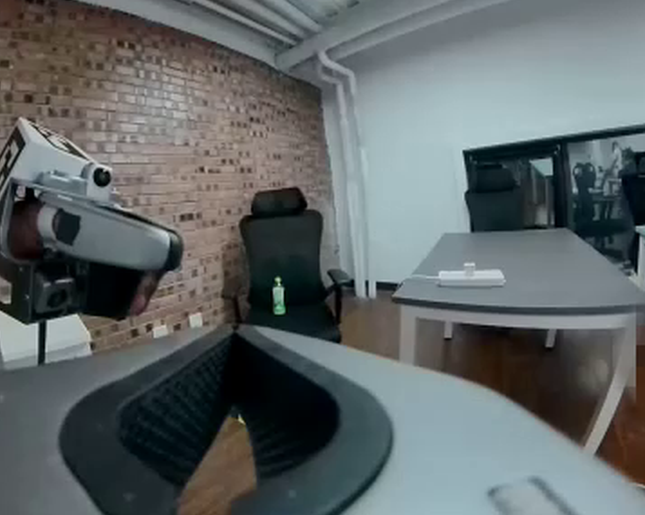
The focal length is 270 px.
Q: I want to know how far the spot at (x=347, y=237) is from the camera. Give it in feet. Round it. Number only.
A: 10
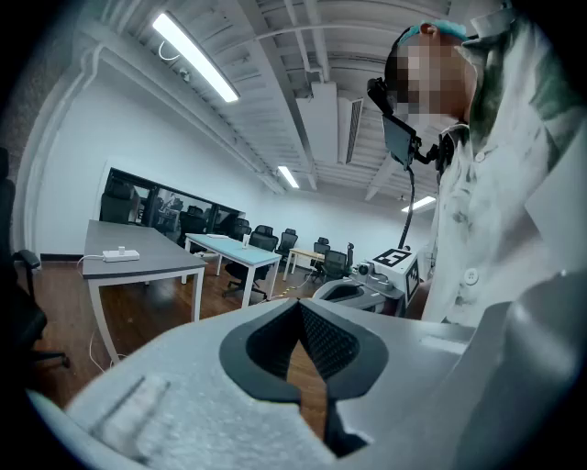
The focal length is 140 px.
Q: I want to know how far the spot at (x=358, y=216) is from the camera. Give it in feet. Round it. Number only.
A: 12
